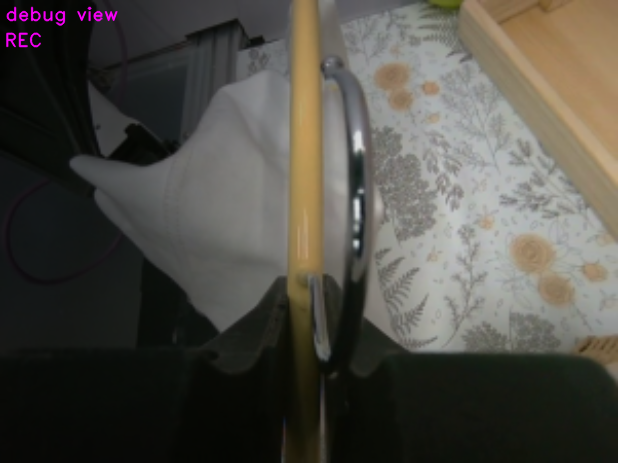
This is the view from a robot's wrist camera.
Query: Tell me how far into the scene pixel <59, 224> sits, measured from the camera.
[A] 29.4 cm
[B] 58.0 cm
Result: B
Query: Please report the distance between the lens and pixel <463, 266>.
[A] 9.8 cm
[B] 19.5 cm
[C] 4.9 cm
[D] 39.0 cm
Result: D
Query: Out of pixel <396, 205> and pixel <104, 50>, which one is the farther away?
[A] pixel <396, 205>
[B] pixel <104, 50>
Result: B
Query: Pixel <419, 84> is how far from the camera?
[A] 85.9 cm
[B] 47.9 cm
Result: B
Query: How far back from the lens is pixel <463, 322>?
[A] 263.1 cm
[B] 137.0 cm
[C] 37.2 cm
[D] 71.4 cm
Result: C
